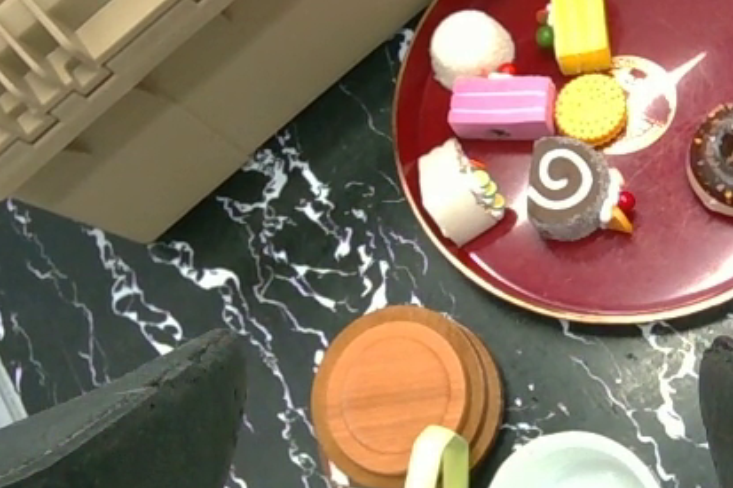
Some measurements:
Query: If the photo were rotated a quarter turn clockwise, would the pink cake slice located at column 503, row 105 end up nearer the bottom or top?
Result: bottom
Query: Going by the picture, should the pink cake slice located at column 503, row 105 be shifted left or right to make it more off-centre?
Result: right
